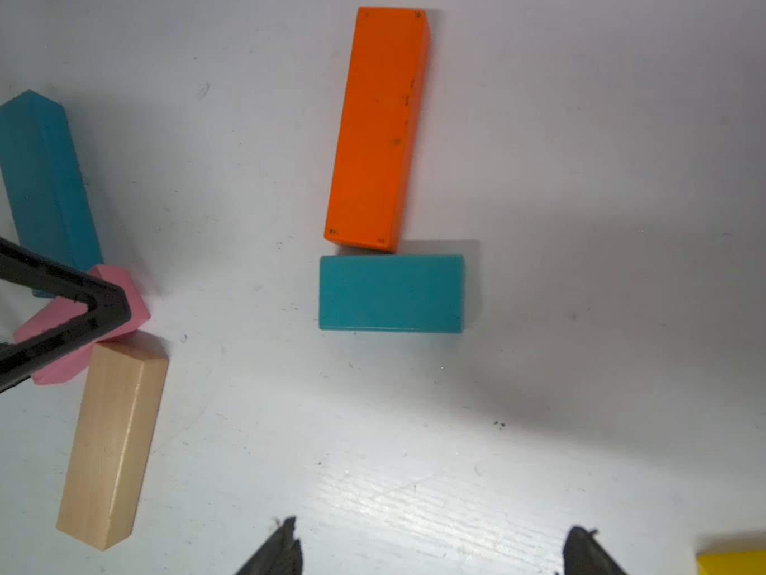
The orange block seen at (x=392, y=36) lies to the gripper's left.
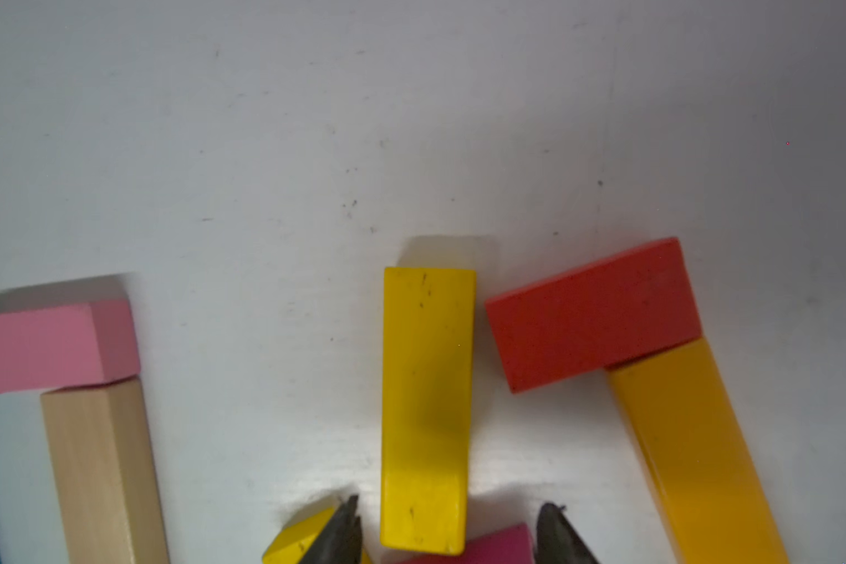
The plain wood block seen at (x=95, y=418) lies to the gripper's left.
